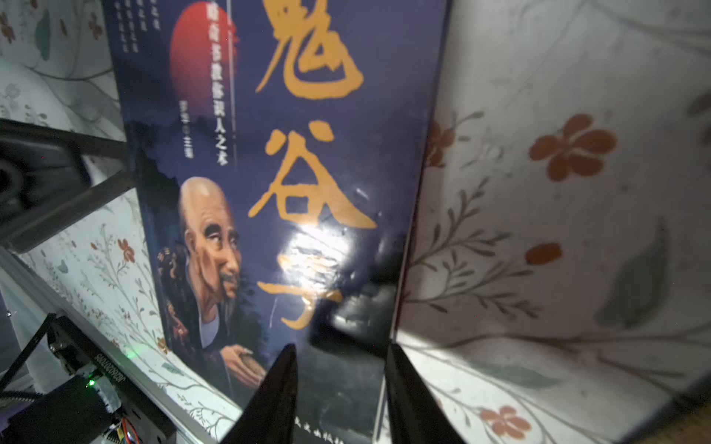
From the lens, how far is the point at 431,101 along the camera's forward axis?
6.7cm

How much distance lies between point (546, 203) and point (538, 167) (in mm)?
10

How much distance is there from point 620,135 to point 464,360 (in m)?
0.080

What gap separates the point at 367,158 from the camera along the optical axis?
0.251 feet

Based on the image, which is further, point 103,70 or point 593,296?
point 103,70

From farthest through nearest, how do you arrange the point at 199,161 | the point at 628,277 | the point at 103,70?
the point at 103,70, the point at 199,161, the point at 628,277

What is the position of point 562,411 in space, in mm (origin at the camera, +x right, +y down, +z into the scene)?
(74, 61, 85)

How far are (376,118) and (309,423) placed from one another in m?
0.130

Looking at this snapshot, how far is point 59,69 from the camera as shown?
155 millimetres

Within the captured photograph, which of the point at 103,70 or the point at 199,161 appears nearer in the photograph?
the point at 199,161

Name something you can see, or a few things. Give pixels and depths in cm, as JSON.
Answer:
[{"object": "navy book", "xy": [293, 173], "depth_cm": 8.7}]

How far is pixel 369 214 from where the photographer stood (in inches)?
3.20

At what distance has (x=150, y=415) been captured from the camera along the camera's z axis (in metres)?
0.234

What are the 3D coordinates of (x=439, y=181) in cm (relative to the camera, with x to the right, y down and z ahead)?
(3.1, -1.1, 8.1)

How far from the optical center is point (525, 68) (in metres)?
0.067

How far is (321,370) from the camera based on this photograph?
10.7cm

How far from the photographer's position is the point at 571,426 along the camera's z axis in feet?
0.278

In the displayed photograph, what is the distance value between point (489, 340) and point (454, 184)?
5.4cm
